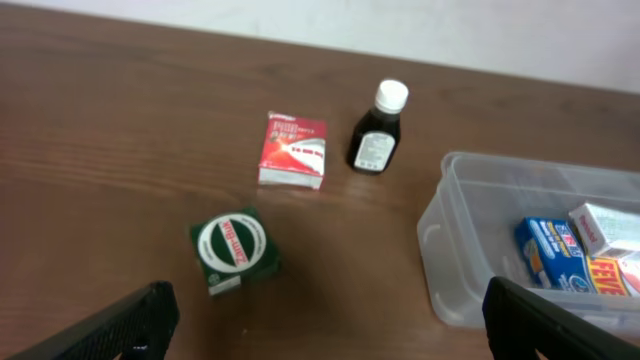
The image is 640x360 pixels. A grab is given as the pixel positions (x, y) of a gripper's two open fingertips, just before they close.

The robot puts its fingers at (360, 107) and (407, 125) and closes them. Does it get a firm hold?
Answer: Yes

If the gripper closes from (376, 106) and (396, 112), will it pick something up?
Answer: No

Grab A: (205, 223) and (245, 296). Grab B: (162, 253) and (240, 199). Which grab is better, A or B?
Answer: A

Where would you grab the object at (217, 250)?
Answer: [[185, 272], [276, 236]]

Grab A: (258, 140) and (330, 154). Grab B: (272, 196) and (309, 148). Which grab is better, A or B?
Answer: A

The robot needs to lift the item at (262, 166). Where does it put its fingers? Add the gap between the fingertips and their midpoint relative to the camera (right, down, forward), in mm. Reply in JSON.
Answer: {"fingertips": [[256, 151], [330, 161]], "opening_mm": 87, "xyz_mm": [-34, -29, 381]}

